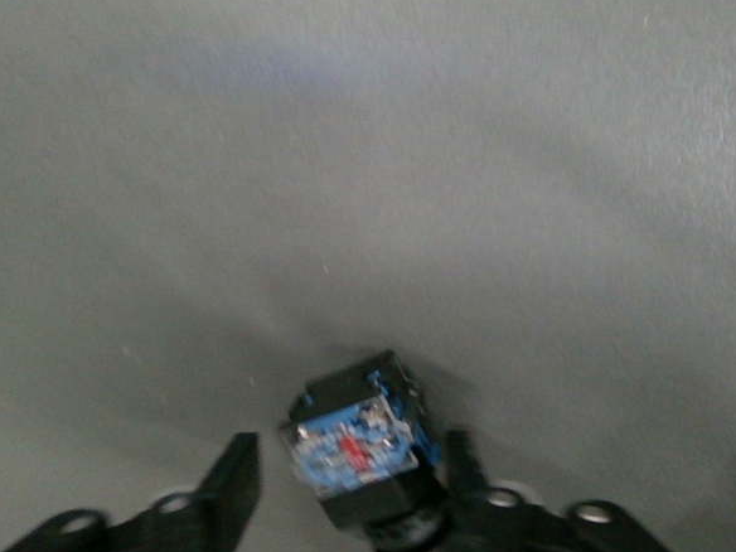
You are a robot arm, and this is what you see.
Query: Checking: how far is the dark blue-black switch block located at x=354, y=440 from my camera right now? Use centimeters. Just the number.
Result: 12.3
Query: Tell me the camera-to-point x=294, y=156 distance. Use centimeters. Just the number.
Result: 13.7
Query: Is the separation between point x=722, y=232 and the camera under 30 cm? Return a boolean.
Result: true
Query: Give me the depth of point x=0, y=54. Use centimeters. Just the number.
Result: 14.1
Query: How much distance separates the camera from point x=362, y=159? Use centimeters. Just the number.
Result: 13.5
